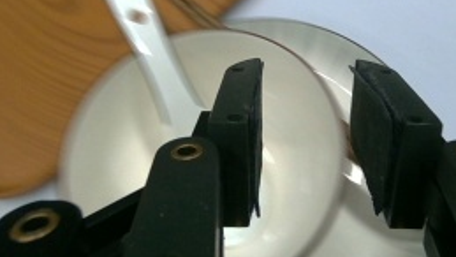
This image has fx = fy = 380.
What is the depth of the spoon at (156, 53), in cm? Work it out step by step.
Physical size ≈ 1.6 cm
Edge pixels: (139, 62), (170, 47)
Size in the image = sqrt((170 - 139)^2 + (62 - 47)^2) = 34 px
Depth = focal length * physical size / size in the image = 380 * 1.6 / 34 = 17.9 cm
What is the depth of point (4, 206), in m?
0.207
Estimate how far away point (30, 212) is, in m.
0.061
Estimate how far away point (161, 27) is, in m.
0.178
